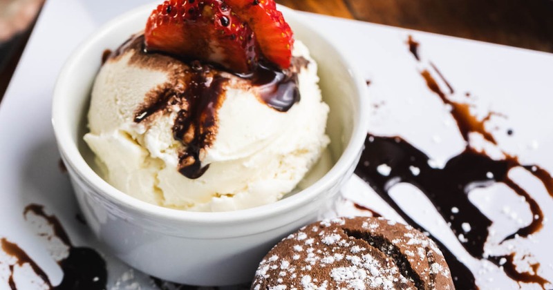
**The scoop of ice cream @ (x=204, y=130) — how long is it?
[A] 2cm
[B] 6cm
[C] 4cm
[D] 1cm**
B

